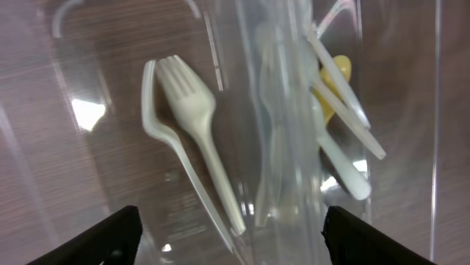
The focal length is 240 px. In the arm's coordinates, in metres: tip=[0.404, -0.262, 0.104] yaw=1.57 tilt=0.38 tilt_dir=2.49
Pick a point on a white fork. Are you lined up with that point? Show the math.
White fork: pixel (189, 96)
Spot straight below the gripper: (203, 153)
Gap right in the image ~ -0.011 m
Gap up in the image ~ 0.047 m
Image right, in the arm's axes = (cos(yaw), sin(yaw)) = (cos(1.57), sin(1.57)) = (0.001, 1.000)
Image up, in the arm's axes = (-sin(yaw), cos(yaw)) = (-1.000, 0.001)
Move = gap right * image right + gap up * image up = -0.011 * (0.001, 1.000) + 0.047 * (-1.000, 0.001) = (-0.047, -0.011) m
New position = tip + move = (0.404, -0.262) + (-0.047, -0.011) = (0.357, -0.273) m
Length of the move = sqrt((-0.047)**2 + (-0.011)**2) = 0.048 m
Lined up (within 0.02 m)? 0.048 >= 0.02, so no
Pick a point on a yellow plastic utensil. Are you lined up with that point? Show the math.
Yellow plastic utensil: pixel (341, 59)
Spot straight below the gripper: (203, 153)
Gap right in the image ~ 0.117 m
Gap up in the image ~ 0.079 m
Image right, in the arm's axes = (cos(yaw), sin(yaw)) = (cos(1.57), sin(1.57)) = (0.001, 1.000)
Image up, in the arm's axes = (-sin(yaw), cos(yaw)) = (-1.000, 0.001)
Move = gap right * image right + gap up * image up = 0.117 * (0.001, 1.000) + 0.079 * (-1.000, 0.001) = (-0.079, 0.117) m
New position = tip + move = (0.404, -0.262) + (-0.079, 0.117) = (0.325, -0.145) m
Length of the move = sqrt((-0.079)**2 + 0.117**2) = 0.141 m
Lined up (within 0.02 m)? 0.141 >= 0.02, so no
